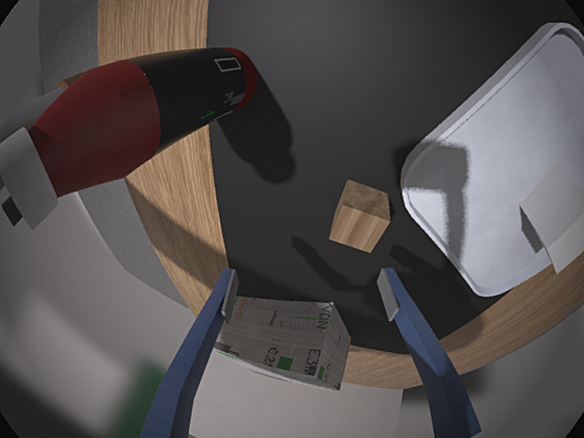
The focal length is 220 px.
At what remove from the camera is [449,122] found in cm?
9.2

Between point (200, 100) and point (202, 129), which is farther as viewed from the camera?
point (202, 129)

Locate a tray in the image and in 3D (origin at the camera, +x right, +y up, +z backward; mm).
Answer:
(498, 161), at (136, 38, -94)

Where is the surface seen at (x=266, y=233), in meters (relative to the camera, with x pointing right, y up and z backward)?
(-0.024, -0.014, -0.208)

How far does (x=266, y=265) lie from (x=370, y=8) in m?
0.250

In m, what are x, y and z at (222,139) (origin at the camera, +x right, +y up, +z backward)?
(-0.054, 0.061, -0.154)

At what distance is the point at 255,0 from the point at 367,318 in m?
0.347

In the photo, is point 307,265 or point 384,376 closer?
point 307,265

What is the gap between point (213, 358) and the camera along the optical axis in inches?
26.71

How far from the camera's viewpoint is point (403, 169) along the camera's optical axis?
124 millimetres

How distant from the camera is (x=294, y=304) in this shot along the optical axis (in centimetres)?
27.8

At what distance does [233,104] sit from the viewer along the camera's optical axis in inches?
4.27

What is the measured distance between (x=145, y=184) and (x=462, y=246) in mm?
343

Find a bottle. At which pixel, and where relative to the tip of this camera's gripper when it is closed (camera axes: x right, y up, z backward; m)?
(120, 121), offset (-0.062, 0.064, 0.079)

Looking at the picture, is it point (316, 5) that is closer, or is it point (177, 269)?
point (316, 5)

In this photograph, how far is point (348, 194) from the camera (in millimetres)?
133

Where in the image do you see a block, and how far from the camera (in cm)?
(360,216), 12.6 cm

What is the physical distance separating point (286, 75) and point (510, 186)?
0.566 feet

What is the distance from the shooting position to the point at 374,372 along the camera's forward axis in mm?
474

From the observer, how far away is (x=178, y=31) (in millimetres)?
102

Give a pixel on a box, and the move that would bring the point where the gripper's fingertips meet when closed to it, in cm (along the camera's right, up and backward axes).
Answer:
[287,340], offset (-1.6, -11.3, -10.9)
